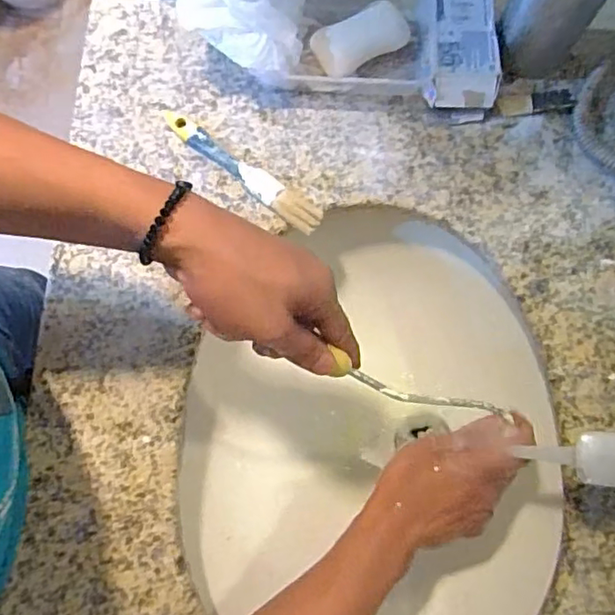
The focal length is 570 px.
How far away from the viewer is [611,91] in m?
0.536

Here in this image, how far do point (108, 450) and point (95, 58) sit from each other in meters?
0.362

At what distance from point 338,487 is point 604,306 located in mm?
310

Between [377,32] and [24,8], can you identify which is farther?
[24,8]

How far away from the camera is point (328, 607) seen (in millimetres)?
403

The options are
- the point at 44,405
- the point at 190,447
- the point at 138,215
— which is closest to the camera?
the point at 138,215

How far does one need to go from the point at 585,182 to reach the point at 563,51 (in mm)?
128

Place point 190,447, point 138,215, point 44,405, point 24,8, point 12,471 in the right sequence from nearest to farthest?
1. point 138,215
2. point 12,471
3. point 44,405
4. point 190,447
5. point 24,8

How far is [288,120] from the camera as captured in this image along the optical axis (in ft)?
1.767

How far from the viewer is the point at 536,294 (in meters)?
0.502

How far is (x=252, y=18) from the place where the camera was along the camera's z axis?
0.477 metres

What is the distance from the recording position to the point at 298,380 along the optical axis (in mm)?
607

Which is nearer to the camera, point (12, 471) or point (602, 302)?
point (12, 471)

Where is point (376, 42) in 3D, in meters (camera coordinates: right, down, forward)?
(0.064, -0.245, 0.524)

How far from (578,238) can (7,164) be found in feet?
1.487

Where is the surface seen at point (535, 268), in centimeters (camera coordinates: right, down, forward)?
(20.5, -3.5, 50.7)

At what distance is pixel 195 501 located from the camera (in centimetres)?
53.6

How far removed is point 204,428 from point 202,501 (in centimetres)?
6.6

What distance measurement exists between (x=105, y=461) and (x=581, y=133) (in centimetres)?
51.6

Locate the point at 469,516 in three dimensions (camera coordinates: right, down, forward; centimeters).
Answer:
(13.0, 16.6, 45.6)

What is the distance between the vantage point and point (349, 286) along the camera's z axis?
0.607 m

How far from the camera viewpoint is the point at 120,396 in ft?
1.614

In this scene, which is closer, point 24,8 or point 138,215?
point 138,215
